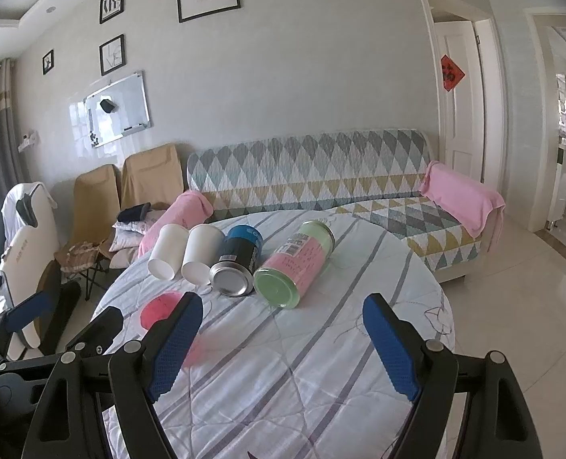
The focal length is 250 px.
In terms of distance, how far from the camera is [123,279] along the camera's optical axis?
1.301 feet

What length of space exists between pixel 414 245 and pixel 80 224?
2.239 meters

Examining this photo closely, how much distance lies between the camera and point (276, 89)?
4.476 feet

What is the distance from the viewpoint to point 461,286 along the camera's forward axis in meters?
1.150

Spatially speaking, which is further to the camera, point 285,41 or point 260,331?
point 285,41

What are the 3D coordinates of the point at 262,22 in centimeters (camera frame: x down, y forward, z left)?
(-131.1, 115.2, 12.6)

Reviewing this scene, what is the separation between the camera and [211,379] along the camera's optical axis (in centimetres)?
21.5

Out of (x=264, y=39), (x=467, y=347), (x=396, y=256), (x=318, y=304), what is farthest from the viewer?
(x=264, y=39)

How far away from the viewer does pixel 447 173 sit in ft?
3.851

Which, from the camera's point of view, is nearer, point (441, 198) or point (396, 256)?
point (396, 256)

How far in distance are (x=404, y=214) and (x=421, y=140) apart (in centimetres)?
60.0

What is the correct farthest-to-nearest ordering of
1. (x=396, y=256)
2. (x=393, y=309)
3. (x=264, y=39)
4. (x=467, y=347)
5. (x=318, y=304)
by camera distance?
(x=264, y=39), (x=467, y=347), (x=396, y=256), (x=318, y=304), (x=393, y=309)

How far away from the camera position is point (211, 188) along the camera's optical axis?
4.567 feet

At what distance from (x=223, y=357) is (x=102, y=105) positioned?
189.1cm

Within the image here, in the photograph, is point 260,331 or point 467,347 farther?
point 467,347

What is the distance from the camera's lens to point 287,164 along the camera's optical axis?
1.388m

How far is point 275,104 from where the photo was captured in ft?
4.608

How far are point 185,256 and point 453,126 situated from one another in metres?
2.781

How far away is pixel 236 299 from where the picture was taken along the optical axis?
1.083 ft

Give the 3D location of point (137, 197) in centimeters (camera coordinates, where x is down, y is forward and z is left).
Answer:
(-22.6, 150.6, 101.7)

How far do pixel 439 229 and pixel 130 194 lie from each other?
6.204 feet

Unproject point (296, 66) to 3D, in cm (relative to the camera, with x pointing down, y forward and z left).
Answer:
(-102.1, 130.1, -8.4)

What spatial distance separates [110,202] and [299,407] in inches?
73.73
